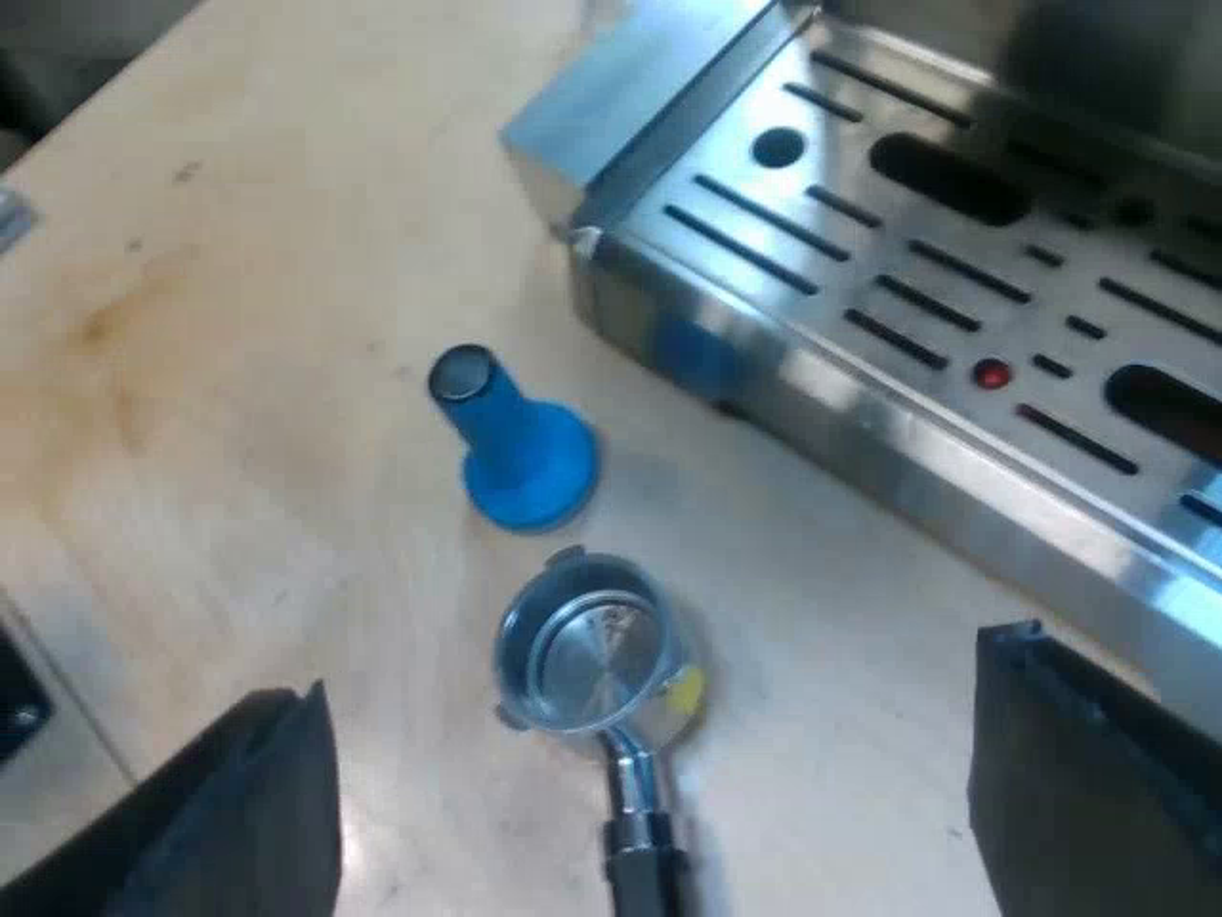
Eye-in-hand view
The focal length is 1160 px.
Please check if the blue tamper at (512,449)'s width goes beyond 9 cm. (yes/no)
No
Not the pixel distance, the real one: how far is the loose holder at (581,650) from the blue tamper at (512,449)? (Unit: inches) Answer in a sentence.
The real-world distance between the loose holder at (581,650) and the blue tamper at (512,449) is approximately 2.8 in.
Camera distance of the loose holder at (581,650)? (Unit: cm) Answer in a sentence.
The depth of the loose holder at (581,650) is 37.4 cm.
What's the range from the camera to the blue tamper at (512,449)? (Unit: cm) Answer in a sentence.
The blue tamper at (512,449) lies at roughly 39.2 cm from the camera.
